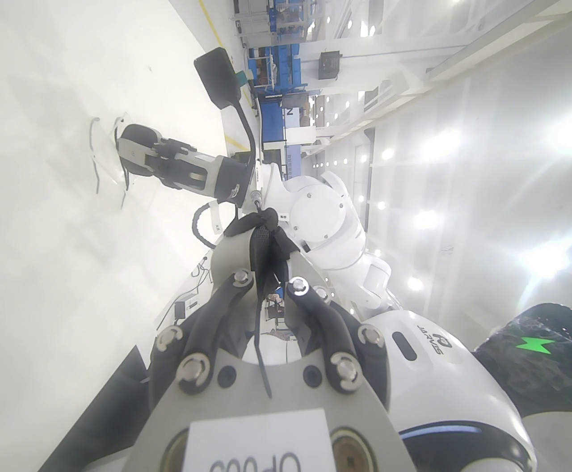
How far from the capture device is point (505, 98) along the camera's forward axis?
3.07 metres

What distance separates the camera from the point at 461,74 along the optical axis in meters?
3.58

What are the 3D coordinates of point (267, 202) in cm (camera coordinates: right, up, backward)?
(-1.0, 4.1, -25.0)

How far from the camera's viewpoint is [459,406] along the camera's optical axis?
13.52 inches

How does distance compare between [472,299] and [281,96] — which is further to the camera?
[281,96]

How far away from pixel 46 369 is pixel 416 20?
20.871 feet

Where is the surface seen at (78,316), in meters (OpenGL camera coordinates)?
(-0.218, -0.091, -0.222)

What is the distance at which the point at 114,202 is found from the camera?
10.94 inches

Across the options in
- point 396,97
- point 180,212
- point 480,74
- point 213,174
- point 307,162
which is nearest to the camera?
point 213,174

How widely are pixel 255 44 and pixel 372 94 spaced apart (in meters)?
3.13

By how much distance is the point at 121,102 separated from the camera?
0.30 m

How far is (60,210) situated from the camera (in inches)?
8.31

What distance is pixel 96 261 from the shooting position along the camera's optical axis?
24.7 cm

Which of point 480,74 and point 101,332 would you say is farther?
point 480,74

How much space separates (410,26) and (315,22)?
195.4 centimetres

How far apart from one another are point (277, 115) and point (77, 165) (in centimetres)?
645.4

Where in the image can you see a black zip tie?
(257,341)

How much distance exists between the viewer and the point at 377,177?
563.7 cm
